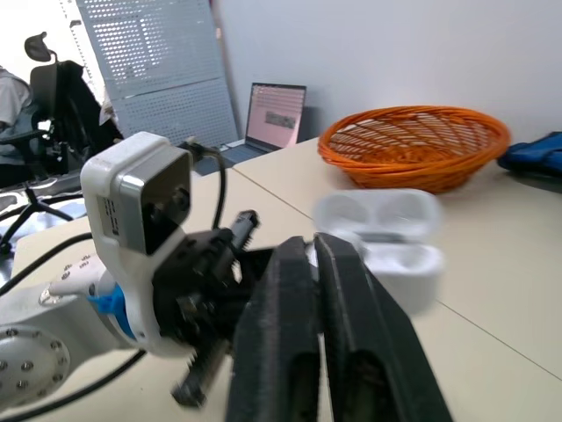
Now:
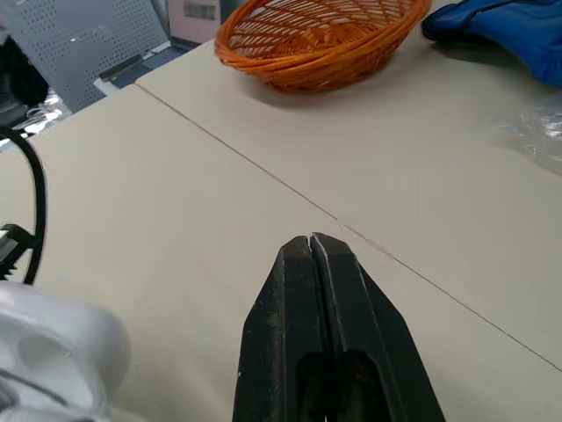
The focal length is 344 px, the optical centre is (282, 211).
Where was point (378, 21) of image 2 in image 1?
[455, 148]
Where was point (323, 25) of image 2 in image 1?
[403, 144]
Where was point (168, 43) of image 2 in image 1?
[242, 141]
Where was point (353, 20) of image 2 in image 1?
[430, 144]
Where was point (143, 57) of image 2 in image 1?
[220, 149]
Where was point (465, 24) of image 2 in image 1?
[543, 159]
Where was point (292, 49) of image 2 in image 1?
[378, 160]
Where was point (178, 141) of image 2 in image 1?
[278, 219]
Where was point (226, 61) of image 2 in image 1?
[329, 160]
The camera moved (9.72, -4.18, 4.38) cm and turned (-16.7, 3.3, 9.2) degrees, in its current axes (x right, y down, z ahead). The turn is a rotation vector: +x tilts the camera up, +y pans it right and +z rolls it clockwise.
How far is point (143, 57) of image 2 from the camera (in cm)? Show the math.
Match in image 1: (220, 149)
Lens distortion: small
Without the rotation = (220, 149) rotated by (16.7, -3.3, -9.2) degrees = (173, 49)
Disparity in x = 173 - 143 = 30 px
Pixels from centre = 173 - 282 = -109 px
Depth = (focal length * move right - pixels from centre * move ahead) / disparity = (344 * 9.72 - (-109) * 4.38) / 30 = (3343.68 - (-477.42)) / 30 = 3821.1 / 30 = 127.4 cm
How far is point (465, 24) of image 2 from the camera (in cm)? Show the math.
Match in image 1: (543, 159)
Lens distortion: small
Without the rotation = (543, 159) rotated by (16.7, -3.3, -9.2) degrees = (519, 9)
Disparity in x = 519 - 465 = 54 px
Pixels from centre = 519 - 282 = 237 px
Depth = (focal length * move right - pixels from centre * move ahead) / disparity = (344 * 9.72 - 237 * 4.38) / 54 = (3343.68 - 1038.06) / 54 = 2305.62 / 54 = 42.7 cm
